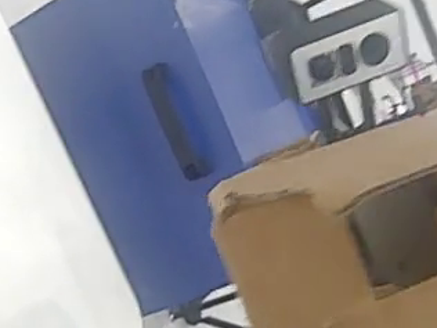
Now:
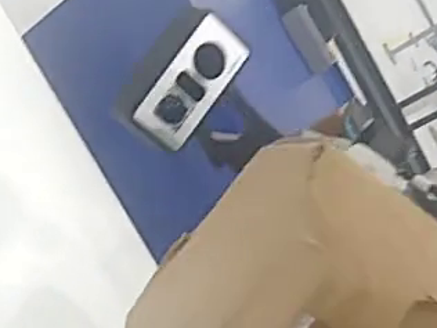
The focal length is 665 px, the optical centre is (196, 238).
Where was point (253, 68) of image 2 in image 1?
[230, 87]
